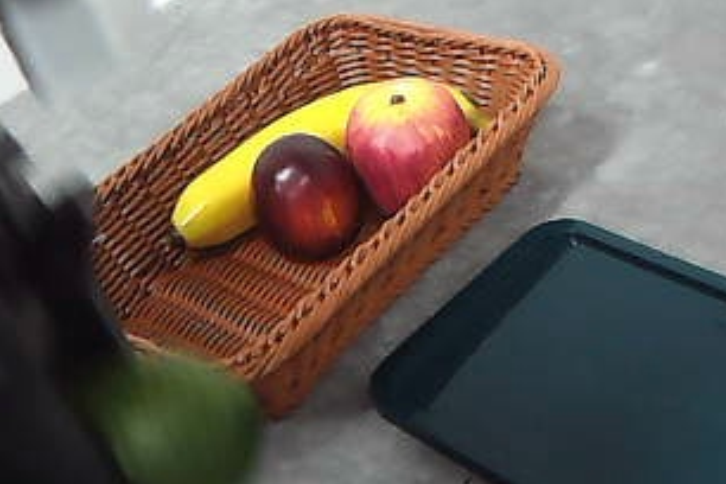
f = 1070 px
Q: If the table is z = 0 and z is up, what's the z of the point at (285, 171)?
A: Its height is 6.4 centimetres.
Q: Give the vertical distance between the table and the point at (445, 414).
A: It's 0.0 centimetres up.
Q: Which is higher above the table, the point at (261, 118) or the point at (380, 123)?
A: It's the point at (380, 123).
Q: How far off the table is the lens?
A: The camera is at 37.7 centimetres.
